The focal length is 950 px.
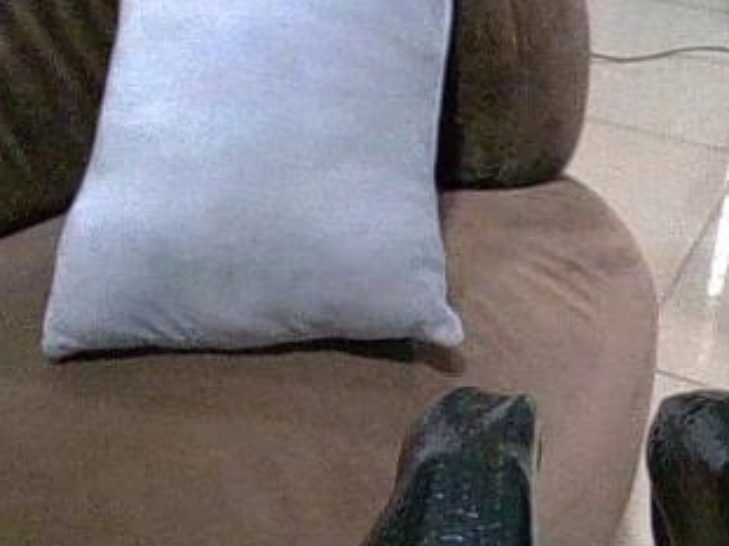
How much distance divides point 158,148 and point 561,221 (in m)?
0.33

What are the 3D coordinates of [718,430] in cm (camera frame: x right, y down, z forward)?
(3.1, 1.4, 7.9)

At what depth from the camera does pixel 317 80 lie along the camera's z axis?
0.63m

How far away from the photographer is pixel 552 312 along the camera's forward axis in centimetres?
68.1

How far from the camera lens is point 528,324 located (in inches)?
26.37

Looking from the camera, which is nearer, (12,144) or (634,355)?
(634,355)

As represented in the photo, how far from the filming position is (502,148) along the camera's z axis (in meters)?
0.81

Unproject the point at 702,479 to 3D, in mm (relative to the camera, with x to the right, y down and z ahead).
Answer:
(28, 17, 76)

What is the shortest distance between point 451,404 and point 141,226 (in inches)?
22.00

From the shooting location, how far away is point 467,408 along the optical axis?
9.0 cm

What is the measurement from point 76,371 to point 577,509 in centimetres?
34.8

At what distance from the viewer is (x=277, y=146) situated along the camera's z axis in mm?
619

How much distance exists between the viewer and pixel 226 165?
623 mm

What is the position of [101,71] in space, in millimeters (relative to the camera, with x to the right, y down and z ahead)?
(-211, -164, 836)

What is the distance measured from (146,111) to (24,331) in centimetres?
19.4

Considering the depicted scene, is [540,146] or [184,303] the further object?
[540,146]

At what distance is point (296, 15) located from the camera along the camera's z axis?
647 mm

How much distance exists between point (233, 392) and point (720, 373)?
27.51 inches

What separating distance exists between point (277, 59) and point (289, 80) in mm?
17

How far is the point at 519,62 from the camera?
76.5cm
